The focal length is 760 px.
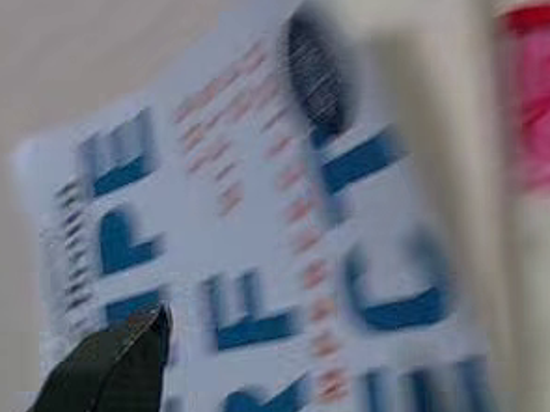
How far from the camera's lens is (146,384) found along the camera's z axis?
0.099 m

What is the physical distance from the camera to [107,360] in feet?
0.290

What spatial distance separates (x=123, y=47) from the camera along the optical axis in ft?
1.302

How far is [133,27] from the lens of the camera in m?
0.405

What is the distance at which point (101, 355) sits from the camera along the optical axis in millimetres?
91

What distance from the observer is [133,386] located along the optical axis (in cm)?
9.3

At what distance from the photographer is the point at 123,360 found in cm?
9.0

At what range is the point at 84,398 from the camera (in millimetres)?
82

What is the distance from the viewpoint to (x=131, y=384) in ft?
0.304
